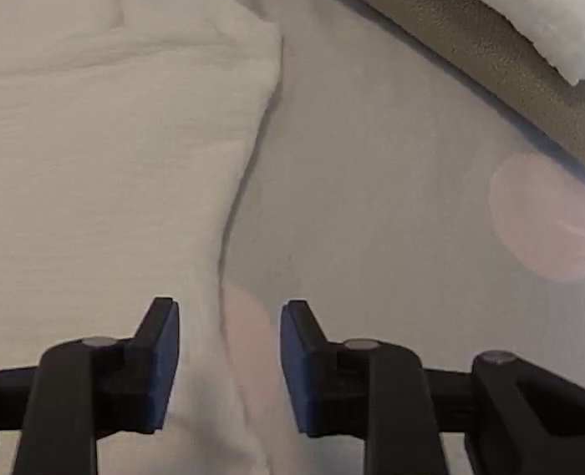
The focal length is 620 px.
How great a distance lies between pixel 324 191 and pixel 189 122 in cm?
6.8

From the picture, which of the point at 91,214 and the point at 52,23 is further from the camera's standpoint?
the point at 52,23

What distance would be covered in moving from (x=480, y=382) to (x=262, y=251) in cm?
17.9

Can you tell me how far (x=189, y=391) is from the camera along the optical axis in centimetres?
22.5

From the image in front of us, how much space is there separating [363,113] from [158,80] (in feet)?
0.330

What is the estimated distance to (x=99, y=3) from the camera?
29.9 centimetres

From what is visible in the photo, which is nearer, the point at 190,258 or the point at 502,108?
the point at 190,258

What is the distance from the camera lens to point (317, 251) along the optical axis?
0.879ft

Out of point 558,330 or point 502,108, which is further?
point 502,108

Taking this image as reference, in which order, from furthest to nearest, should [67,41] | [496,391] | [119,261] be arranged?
[67,41]
[119,261]
[496,391]

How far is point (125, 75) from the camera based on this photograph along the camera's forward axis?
0.284 m

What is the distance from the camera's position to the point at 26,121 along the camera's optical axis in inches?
10.58

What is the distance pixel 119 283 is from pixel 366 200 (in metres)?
0.114

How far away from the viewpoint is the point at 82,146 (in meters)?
0.267

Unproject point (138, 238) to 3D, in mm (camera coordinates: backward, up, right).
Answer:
(-252, -1, -63)

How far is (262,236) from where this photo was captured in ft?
0.878

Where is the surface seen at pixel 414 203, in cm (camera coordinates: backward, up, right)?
(-28.4, 1.5, 5.6)

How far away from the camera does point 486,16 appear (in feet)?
0.937

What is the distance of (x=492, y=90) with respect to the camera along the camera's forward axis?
305 millimetres

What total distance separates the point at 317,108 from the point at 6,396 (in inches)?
9.28

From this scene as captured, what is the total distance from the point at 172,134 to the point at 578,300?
20.3 cm

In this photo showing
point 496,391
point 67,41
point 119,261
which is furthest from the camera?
point 67,41

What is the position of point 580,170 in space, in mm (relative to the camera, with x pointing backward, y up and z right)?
(-304, 31, 152)
